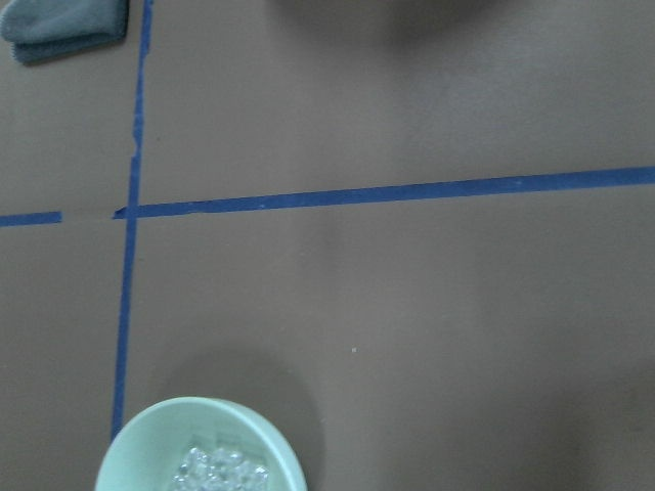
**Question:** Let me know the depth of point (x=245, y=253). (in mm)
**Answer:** 340 millimeters

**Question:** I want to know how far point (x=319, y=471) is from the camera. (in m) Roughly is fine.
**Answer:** 0.30 meters

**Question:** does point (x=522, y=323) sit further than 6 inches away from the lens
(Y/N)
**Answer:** Y

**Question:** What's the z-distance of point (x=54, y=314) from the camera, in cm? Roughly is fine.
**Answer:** 39 centimeters

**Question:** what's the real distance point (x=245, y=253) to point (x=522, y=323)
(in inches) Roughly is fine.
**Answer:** 7 inches

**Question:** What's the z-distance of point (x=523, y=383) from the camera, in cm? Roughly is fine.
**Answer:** 27 centimeters

